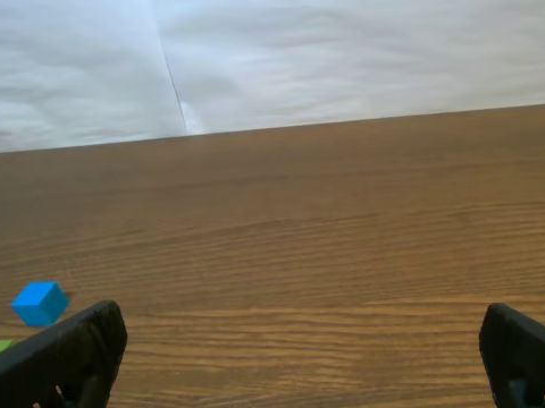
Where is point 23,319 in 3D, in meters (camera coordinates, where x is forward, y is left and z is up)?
(0.336, 0.216, -0.100)

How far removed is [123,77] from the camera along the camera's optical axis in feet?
1.992

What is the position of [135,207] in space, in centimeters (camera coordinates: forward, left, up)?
(47.8, 17.0, -0.5)

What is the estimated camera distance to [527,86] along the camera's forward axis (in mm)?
554

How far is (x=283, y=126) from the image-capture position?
0.626 metres

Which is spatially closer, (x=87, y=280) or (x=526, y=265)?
(x=526, y=265)

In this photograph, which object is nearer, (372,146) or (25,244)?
(25,244)

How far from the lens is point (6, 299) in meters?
0.374

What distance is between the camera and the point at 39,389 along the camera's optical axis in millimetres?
74

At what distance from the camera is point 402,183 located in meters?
0.437

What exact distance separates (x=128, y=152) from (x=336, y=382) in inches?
20.15

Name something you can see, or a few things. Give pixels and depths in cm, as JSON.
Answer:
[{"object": "pale wall", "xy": [393, 57], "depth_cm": 54.9}, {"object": "blue cube", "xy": [39, 303], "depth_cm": 32.7}]

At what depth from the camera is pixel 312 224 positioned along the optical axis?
39.4 cm

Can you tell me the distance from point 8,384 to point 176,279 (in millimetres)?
297

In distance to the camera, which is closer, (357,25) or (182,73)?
(357,25)

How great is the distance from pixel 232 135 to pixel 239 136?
15mm

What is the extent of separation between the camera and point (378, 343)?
26.5cm

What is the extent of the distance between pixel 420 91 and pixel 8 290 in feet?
1.942
